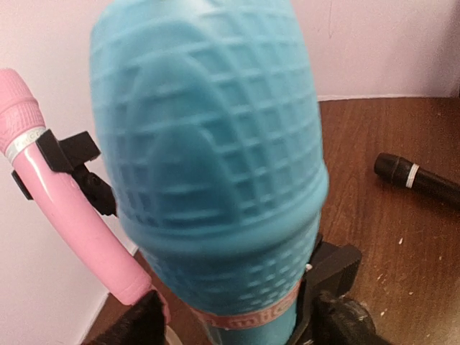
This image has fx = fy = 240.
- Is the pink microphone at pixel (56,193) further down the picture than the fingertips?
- No.
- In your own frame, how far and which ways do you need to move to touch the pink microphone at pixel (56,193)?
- 4.7 inches left, 1.0 inches up and 1.9 inches forward in the hand's frame.
